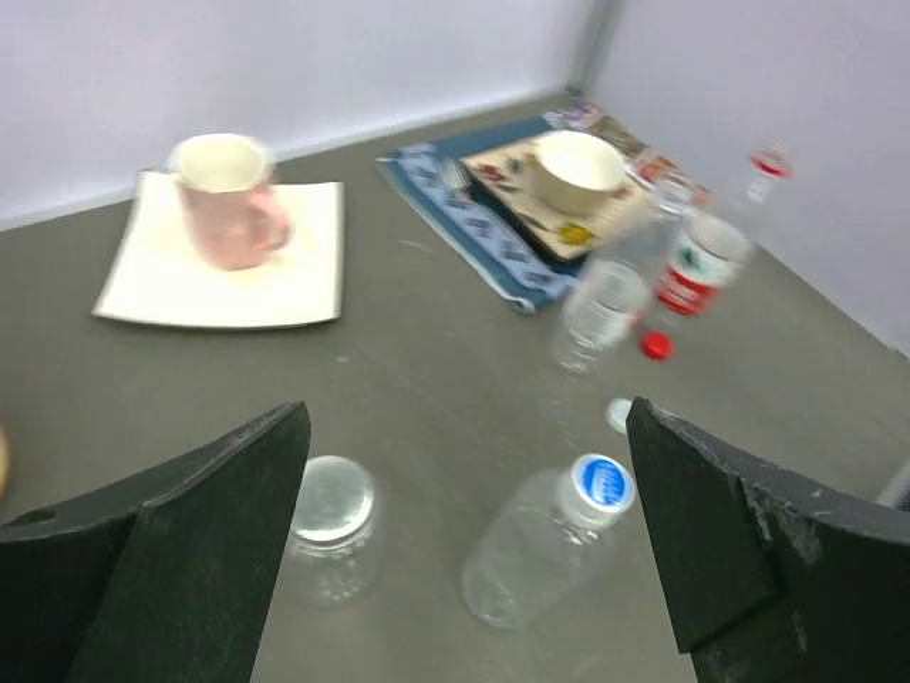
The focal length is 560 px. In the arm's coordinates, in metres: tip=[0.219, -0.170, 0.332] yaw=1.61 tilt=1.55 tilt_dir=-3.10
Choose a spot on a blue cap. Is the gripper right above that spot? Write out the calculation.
Blue cap: at (605, 484)
Going straight down, the gripper lands at: (391, 647)
Offset right in the image ≈ 0.084 m
Offset up in the image ≈ 0.036 m
Image right, in the arm's axes = (cos(yaw), sin(yaw)) = (cos(1.61), sin(1.61)) = (-0.039, 0.999)
Image up, in the arm's axes = (-sin(yaw), cos(yaw)) = (-0.999, -0.039)
Move = offset right × image right + offset up × image up = 0.084 × (-0.039, 0.999) + 0.036 × (-0.999, -0.039) = (-0.039, 0.083) m
New position = tip + move = (0.219, -0.170) + (-0.039, 0.083) = (0.180, -0.087) m
Distance to move = √((-0.039)² + 0.083²) = 0.092 m
Lined up (within 0.02 m)? 0.092 ≥ 0.02, so no
